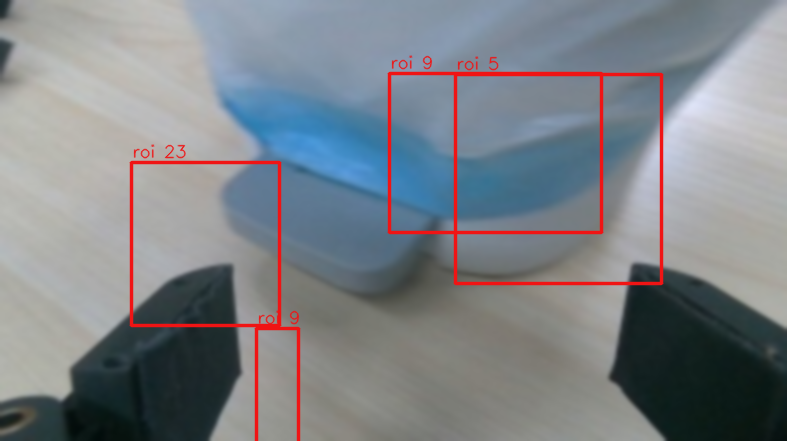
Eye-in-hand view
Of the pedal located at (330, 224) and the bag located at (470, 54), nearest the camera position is the bag.
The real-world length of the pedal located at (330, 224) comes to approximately 6.8cm.
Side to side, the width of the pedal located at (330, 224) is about 3.1cm.
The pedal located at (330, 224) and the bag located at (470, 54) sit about 6.7cm from each other.
